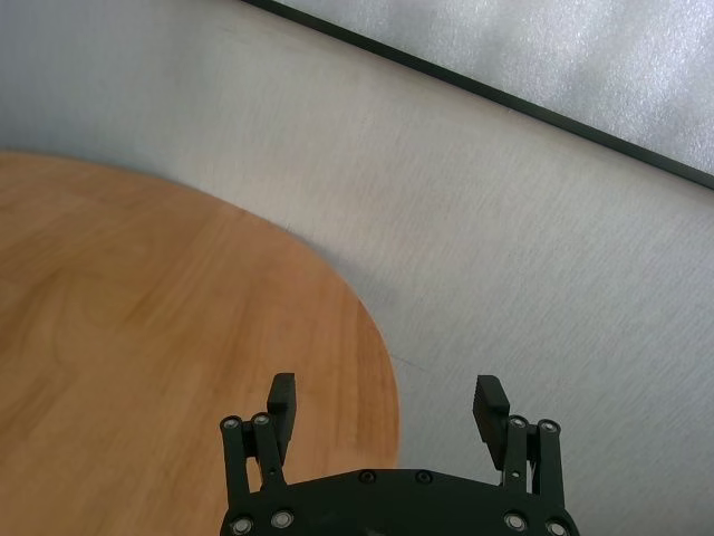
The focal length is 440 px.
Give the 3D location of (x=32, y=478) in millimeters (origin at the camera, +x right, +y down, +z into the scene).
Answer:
(-171, 110, 230)

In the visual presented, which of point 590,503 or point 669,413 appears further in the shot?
point 590,503

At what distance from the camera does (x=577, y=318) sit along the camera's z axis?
53.3 centimetres

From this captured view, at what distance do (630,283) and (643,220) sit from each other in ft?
0.244

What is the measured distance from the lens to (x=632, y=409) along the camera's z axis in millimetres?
559

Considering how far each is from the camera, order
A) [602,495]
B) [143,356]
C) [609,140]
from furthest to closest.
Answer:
[602,495] → [609,140] → [143,356]

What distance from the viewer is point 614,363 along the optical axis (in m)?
0.542

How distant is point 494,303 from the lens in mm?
553

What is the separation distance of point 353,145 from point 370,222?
9.6cm

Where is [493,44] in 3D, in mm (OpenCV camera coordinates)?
(133, -221, 426)

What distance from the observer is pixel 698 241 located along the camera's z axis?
466 mm

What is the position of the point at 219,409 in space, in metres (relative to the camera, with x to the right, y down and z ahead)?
(-0.096, 0.097, 0.306)

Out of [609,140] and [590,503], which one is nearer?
[609,140]

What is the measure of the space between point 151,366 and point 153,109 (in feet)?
1.298

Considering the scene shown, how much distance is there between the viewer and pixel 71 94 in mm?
593

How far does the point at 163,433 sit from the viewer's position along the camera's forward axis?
277mm

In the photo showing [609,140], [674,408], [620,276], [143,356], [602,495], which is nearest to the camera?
[143,356]

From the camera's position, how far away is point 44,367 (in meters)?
0.288

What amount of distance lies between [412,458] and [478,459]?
10.0cm

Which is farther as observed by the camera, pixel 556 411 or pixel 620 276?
pixel 556 411

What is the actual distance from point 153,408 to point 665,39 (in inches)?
20.34

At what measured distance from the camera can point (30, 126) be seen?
630 millimetres

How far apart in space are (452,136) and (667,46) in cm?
20.6
